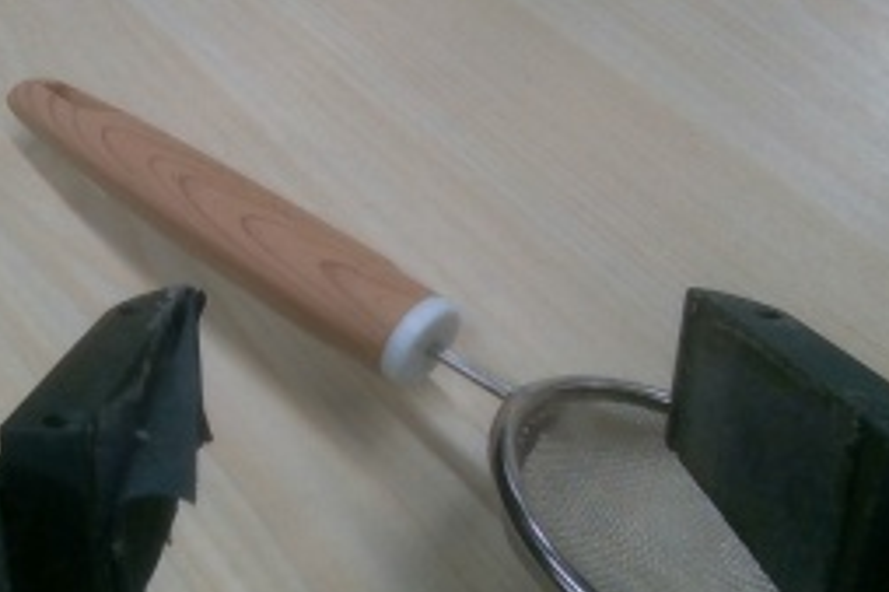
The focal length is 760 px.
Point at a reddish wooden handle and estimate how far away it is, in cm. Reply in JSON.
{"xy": [229, 222], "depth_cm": 14.3}
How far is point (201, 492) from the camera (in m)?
0.144
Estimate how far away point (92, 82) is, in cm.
20.0
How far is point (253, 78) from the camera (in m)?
0.198
